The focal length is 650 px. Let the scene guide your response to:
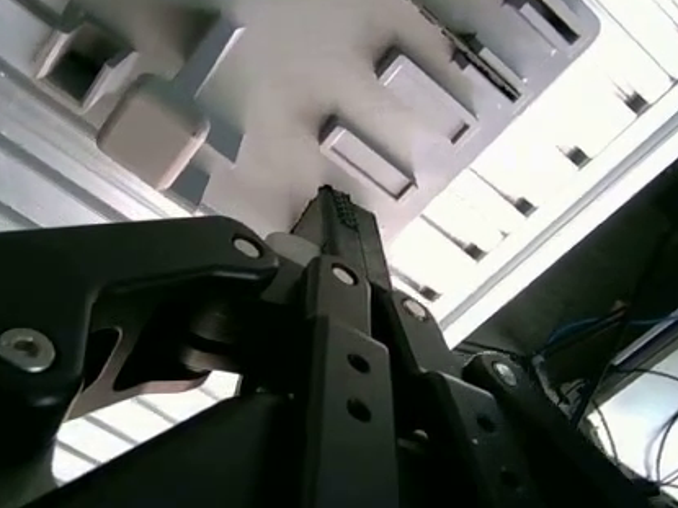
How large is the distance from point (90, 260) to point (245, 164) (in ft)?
0.90

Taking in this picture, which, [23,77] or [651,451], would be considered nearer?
[23,77]

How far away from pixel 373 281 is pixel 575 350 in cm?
138.4

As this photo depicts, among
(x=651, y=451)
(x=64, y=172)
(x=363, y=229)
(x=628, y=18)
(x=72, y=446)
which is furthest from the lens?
(x=651, y=451)

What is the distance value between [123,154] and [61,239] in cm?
12.6

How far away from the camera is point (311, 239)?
0.15 metres

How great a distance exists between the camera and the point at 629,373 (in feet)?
4.33

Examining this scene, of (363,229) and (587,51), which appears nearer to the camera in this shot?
(363,229)

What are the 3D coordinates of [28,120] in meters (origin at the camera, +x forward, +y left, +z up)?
(0.352, 0.174, 0.075)

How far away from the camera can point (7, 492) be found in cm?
6.8

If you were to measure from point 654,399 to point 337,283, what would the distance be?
4.668 feet

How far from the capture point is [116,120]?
0.675 ft

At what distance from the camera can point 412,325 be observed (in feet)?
0.41

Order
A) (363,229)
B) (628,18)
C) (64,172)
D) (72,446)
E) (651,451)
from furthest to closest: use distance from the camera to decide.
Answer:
(651,451)
(72,446)
(64,172)
(628,18)
(363,229)

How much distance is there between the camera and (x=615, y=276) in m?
1.37

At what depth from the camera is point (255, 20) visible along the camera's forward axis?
0.32 meters

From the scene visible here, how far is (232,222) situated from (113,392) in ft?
0.13

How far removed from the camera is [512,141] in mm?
367

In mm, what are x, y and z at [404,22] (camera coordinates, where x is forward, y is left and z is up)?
(326, -32, 115)

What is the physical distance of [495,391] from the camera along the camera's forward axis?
116mm

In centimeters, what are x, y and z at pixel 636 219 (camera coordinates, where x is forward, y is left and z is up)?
(130.5, -57.9, 6.6)

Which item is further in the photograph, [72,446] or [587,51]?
[72,446]

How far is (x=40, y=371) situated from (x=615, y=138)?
1.186 feet
